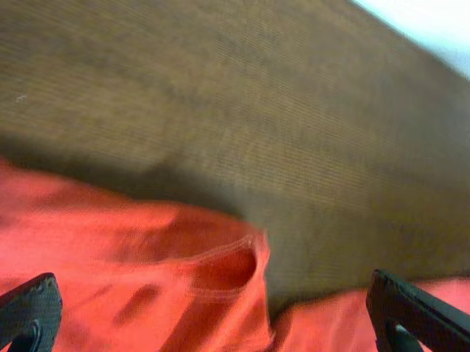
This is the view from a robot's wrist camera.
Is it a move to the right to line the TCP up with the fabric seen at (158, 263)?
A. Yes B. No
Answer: B
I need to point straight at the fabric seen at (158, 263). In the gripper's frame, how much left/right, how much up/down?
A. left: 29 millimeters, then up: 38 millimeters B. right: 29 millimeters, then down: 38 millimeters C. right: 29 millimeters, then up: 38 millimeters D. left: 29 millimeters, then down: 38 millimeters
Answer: D
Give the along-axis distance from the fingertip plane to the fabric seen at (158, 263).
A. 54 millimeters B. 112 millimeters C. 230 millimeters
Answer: A
